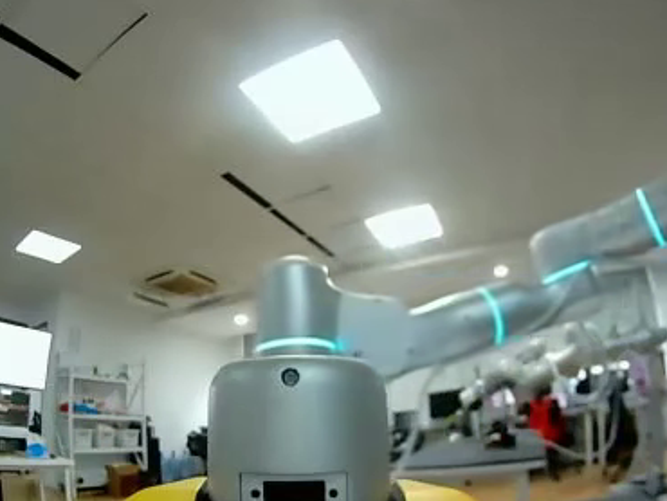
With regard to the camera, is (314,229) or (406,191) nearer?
(406,191)

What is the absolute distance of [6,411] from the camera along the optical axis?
55.13 inches

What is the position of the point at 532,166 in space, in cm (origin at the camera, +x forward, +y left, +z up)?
(272.7, -158.2, 72.8)

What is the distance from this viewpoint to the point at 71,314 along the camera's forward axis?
4071 millimetres

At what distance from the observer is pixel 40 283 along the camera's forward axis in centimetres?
370.7

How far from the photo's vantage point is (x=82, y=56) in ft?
4.869

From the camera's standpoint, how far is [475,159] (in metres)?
2.693

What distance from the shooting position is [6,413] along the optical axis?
139.4 centimetres

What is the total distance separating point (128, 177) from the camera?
248.7 centimetres

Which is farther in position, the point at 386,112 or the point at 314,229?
the point at 314,229

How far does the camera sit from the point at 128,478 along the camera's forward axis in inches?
132.90

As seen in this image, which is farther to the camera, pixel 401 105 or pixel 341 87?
pixel 401 105

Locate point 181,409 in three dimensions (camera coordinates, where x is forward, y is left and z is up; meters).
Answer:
(4.819, 2.192, -2.239)

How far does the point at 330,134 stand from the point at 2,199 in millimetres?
2658

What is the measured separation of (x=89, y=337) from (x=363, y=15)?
4736 millimetres

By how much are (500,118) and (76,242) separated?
12.269 ft

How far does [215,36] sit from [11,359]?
6.769 feet
